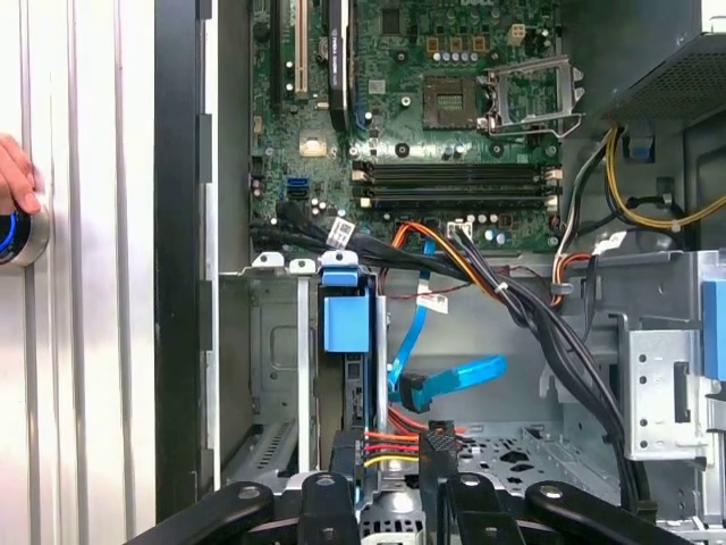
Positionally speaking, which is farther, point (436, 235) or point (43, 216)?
point (43, 216)

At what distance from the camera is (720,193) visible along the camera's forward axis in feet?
1.071

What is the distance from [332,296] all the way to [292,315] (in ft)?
0.527

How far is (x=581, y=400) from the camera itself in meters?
0.248

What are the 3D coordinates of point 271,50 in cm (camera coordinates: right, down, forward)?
(-7.0, -17.9, 35.3)

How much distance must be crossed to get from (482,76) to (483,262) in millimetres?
159

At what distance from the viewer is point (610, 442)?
242 millimetres

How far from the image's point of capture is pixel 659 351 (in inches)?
8.22

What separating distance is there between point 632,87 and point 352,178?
0.196 meters

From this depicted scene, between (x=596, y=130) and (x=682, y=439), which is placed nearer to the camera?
(x=682, y=439)

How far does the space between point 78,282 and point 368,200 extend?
0.254 metres

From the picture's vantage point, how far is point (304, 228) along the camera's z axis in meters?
0.299

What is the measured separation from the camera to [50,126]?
0.378m

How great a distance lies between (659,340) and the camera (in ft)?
0.685

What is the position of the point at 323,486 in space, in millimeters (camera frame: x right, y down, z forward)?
(-9, 51, 109)

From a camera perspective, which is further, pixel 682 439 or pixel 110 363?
pixel 110 363

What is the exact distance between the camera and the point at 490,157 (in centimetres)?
35.6

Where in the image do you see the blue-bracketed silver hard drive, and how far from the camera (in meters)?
(347,341), 0.214 meters
